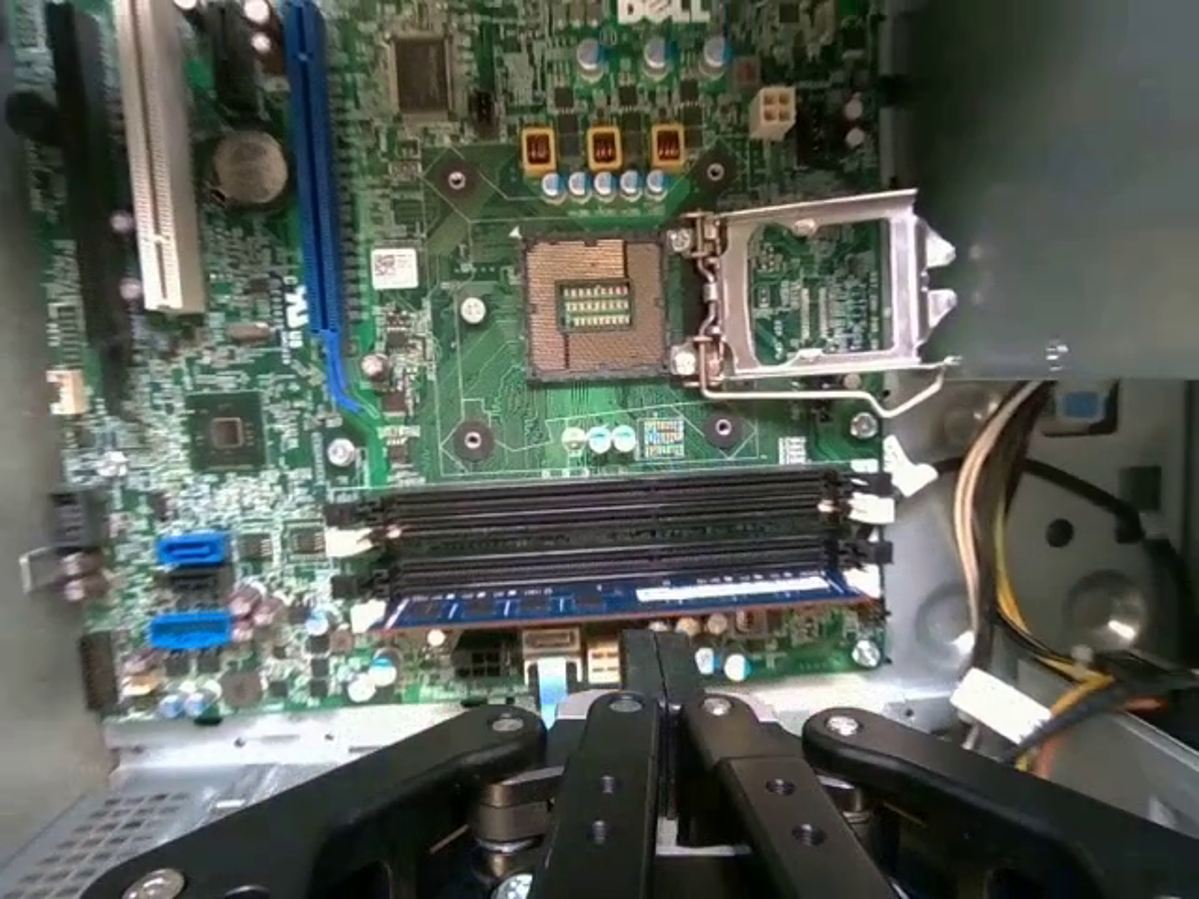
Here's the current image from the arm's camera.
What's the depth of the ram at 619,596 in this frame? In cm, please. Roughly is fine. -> about 21 centimetres
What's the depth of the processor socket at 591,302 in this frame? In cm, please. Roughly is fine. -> about 22 centimetres
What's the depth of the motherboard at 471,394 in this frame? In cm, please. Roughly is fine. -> about 22 centimetres
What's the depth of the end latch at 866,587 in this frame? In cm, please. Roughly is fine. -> about 21 centimetres
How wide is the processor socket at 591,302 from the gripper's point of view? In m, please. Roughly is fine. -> about 0.04 metres
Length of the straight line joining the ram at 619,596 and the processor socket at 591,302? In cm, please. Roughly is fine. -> about 9 centimetres
